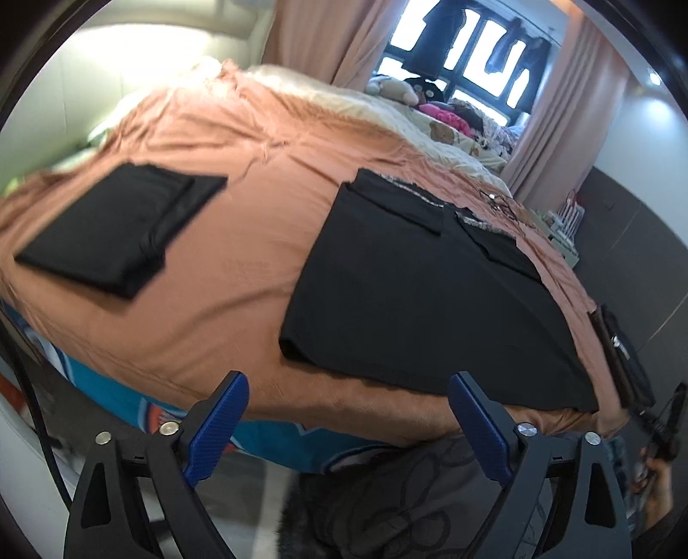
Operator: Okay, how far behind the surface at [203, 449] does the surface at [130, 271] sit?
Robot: Roughly 121 millimeters.
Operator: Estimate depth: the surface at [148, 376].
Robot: Roughly 153 millimeters.
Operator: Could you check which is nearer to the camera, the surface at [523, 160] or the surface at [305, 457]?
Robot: The surface at [305, 457].
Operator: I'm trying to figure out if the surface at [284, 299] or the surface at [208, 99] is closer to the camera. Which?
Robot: The surface at [284, 299].
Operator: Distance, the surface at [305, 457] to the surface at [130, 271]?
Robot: Roughly 303 millimeters.
